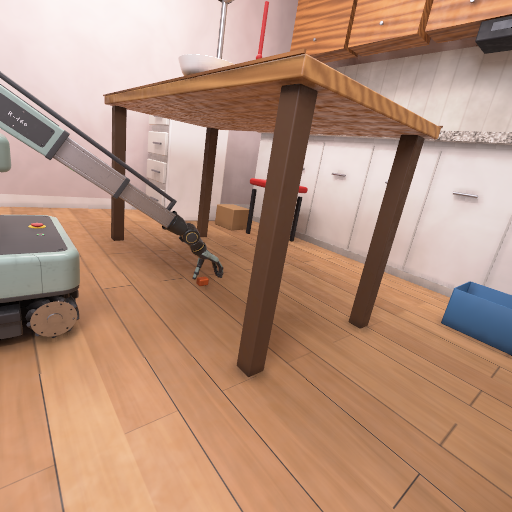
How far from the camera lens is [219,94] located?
0.854m

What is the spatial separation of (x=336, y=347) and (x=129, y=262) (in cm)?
106.2

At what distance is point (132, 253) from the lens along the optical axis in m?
1.616

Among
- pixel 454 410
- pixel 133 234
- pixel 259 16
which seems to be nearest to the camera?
pixel 454 410

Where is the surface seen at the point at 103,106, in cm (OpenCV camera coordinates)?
(-117.5, -115.2, 228.3)

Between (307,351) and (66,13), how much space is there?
2614mm

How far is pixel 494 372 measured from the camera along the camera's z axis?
105.0cm

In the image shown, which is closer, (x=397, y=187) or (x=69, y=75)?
(x=397, y=187)

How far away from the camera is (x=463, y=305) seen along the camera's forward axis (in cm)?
129.5

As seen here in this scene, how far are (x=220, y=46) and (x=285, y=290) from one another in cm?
115.7

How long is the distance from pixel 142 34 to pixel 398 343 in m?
2.747

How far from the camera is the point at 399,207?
1064 millimetres

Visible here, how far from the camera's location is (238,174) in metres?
3.266

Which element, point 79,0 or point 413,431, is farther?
point 79,0

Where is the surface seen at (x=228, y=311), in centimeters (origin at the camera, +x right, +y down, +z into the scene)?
(-10.9, 21.9, 117.1)

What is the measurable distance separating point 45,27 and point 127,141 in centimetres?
81.7

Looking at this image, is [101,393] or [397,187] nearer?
[101,393]

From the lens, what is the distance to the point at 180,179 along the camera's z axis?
94.19 inches

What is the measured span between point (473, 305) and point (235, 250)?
1299 mm

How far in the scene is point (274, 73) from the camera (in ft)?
2.034

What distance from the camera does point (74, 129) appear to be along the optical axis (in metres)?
0.885

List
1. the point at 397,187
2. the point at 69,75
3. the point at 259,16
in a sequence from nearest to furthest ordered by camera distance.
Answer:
the point at 397,187
the point at 69,75
the point at 259,16

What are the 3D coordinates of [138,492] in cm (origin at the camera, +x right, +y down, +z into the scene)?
(-20.4, 41.1, 51.5)
